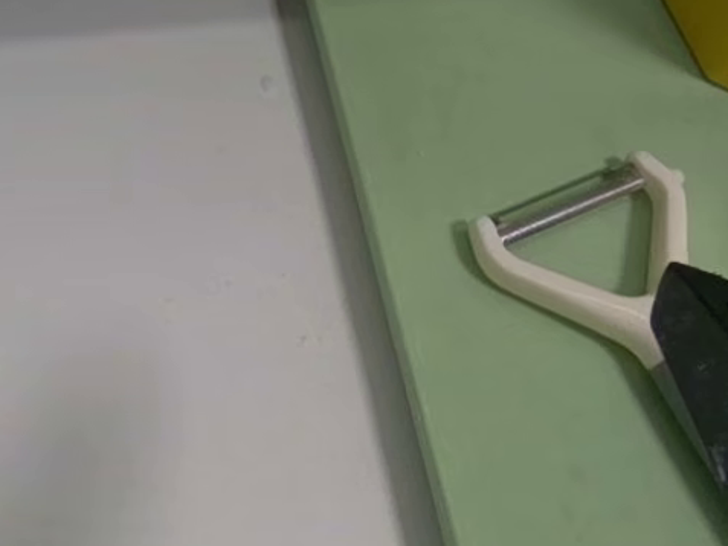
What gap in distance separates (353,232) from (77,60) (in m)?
0.10

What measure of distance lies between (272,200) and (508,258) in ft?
0.22

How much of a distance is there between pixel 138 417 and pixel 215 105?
9.9 centimetres

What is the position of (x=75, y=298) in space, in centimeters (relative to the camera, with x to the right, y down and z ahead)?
(-7.6, 0.7, 25.2)

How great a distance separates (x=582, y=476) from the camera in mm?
264

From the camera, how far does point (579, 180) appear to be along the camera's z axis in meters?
0.30

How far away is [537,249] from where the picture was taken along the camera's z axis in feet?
0.96

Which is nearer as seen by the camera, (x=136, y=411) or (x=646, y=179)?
(x=136, y=411)

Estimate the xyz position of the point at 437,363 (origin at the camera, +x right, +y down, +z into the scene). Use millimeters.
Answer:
(18, 24, 267)

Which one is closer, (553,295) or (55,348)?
(55,348)

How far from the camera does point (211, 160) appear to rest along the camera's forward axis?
0.922 feet

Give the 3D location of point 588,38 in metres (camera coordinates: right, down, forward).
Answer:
(0.069, -0.074, 0.332)

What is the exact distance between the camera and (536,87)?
318mm

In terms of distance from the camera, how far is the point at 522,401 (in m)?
0.27

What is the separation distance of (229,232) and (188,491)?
74 mm

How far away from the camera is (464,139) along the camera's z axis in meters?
0.30

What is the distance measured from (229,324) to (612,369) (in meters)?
0.10

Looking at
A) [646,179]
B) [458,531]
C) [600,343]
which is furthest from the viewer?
[646,179]

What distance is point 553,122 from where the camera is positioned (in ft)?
1.03

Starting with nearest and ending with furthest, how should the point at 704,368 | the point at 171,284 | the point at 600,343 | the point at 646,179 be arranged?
the point at 704,368, the point at 171,284, the point at 600,343, the point at 646,179

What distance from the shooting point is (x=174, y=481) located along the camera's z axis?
23.8cm

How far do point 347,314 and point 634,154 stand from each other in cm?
10.1
